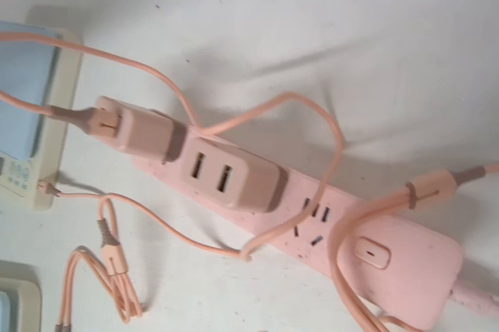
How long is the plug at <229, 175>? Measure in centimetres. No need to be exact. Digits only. 5
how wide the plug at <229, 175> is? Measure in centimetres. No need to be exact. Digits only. 3
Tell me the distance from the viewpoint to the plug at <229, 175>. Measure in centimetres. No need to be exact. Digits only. 17
